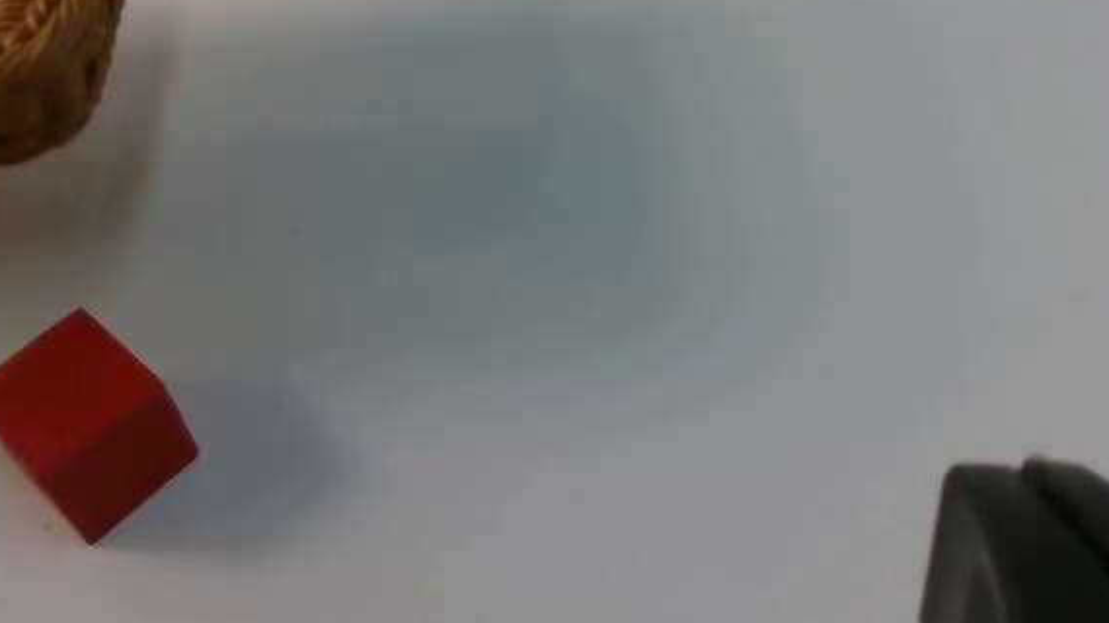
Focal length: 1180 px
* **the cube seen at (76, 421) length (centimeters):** 6.8
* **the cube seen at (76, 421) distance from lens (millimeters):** 392
